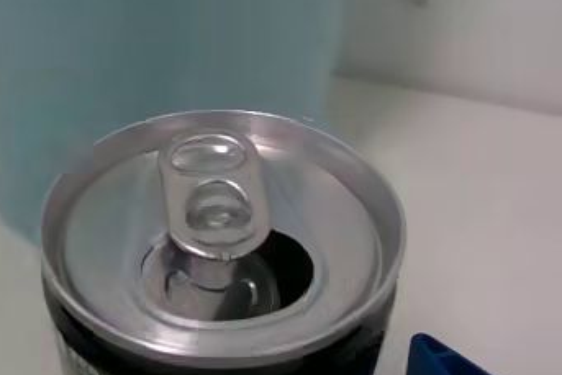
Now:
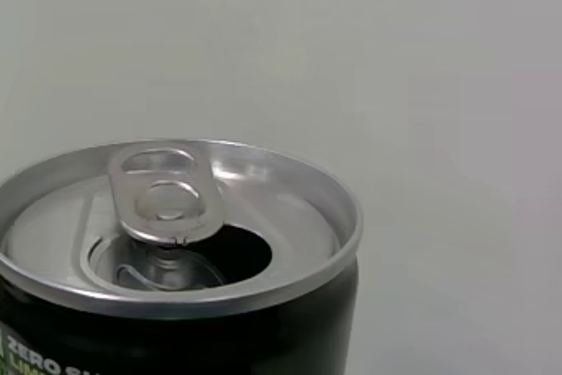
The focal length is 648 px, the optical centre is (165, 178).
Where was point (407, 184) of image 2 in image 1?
out of view
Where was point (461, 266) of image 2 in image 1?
out of view
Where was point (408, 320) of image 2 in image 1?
out of view
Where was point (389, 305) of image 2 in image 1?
out of view
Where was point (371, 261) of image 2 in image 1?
out of view
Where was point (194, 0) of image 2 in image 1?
out of view
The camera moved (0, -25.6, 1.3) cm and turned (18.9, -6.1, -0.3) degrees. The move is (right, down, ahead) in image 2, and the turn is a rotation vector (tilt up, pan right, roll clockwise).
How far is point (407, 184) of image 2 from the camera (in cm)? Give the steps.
Match in image 1: out of view, so can't triangulate
Depth: about 21.6 cm
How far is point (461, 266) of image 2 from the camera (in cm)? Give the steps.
Match in image 1: out of view, so can't triangulate
Depth: about 21.5 cm
